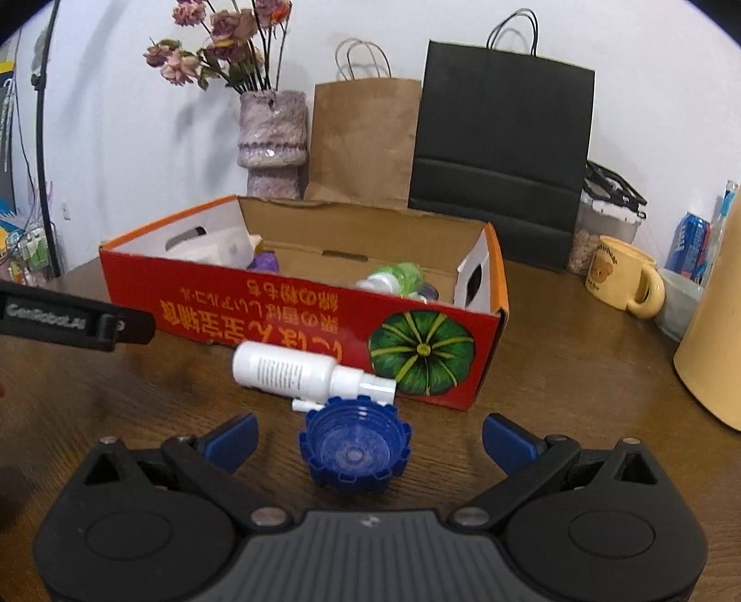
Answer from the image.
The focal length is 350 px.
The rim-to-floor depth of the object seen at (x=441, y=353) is 69 millimeters.
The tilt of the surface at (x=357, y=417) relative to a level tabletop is 39 deg.
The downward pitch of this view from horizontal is 26 deg.
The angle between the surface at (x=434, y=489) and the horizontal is 0 deg.
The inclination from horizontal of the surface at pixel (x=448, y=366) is 88 deg.
